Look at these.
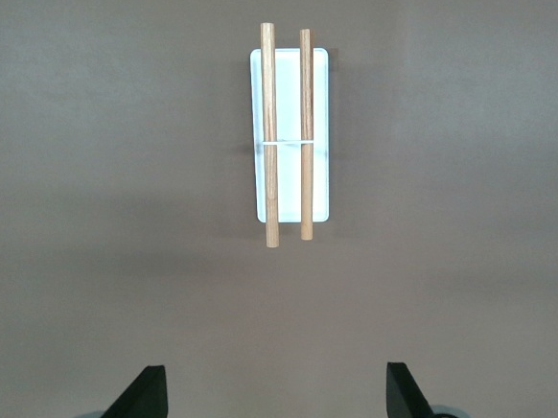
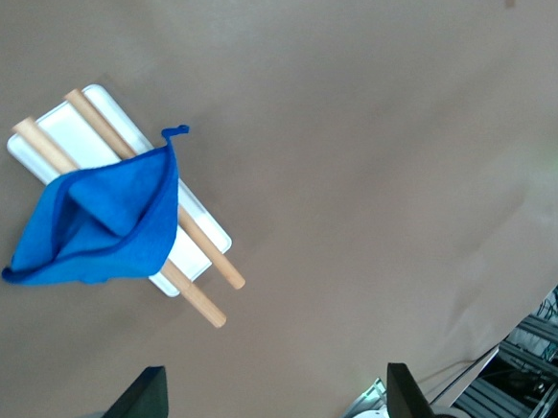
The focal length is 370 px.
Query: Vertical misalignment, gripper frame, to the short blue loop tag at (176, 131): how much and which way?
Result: Up by 15.2 centimetres
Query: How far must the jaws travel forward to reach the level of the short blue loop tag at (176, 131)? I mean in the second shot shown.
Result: 27.6 centimetres
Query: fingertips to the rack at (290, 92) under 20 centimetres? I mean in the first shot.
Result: No
